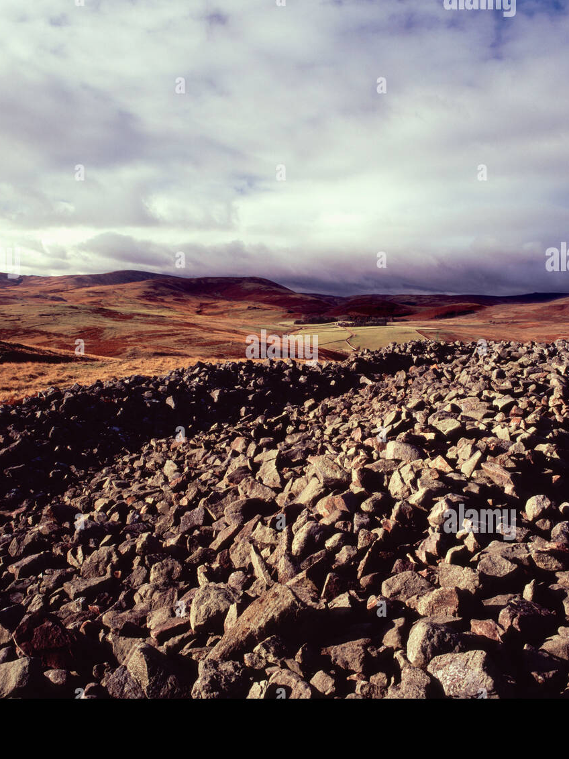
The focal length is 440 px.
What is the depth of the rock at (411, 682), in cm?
365.2
